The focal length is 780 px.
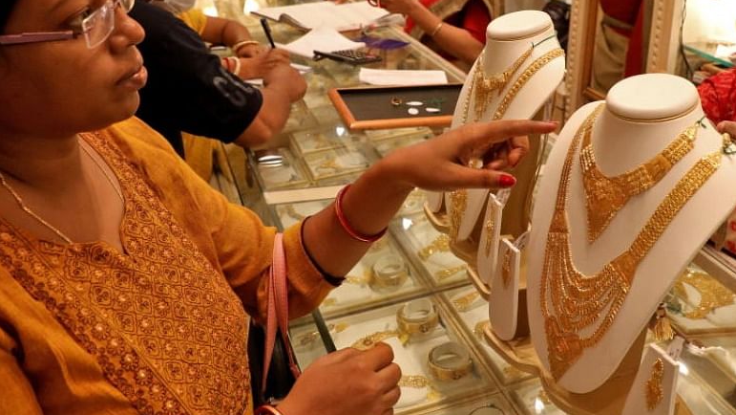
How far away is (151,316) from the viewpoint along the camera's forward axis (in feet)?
2.83

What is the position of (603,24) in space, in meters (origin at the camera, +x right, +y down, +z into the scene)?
(0.98, -0.76, 3.17)

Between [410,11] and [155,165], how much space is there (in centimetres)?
160

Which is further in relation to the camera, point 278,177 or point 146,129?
point 278,177

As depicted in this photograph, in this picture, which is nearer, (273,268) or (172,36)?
(273,268)

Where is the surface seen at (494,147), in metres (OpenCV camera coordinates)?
(0.17, -0.08, 1.05)

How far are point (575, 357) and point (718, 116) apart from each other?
783mm

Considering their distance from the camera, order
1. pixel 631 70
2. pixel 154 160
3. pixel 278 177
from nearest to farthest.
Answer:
pixel 154 160
pixel 278 177
pixel 631 70

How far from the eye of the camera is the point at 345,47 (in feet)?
7.63

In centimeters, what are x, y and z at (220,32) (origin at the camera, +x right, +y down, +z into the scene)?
(-48, -57, 254)

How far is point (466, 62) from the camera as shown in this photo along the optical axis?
2502 mm

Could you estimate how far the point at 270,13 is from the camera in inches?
107

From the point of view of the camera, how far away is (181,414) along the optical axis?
0.84 metres

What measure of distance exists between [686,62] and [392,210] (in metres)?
2.15

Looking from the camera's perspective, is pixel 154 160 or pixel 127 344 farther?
pixel 154 160

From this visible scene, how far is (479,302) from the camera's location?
1204mm

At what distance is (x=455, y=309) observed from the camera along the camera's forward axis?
121 cm

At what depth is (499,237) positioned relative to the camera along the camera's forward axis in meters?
1.08

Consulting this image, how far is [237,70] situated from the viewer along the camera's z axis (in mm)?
2056

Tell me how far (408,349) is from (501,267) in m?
0.20

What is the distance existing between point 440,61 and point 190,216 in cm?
123

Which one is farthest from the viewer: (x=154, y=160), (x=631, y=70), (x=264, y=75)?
(x=631, y=70)

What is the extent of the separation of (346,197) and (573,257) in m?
0.35
